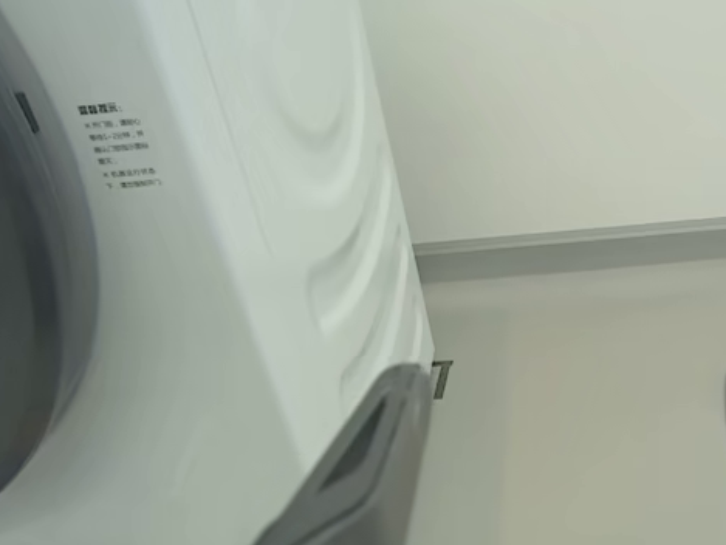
How far away from the viewer does point [712, 268] sit? Use centimetres. Reply in plain English.
I'd estimate 105.4 centimetres.
Which is nearer to us in this shot, point [248, 185] or point [404, 81]? Reply in plain English.
Point [248, 185] is closest.
Which would the camera see as farther away: point [332, 14] or point [438, 39]? Reply in plain English.
It would be point [438, 39].
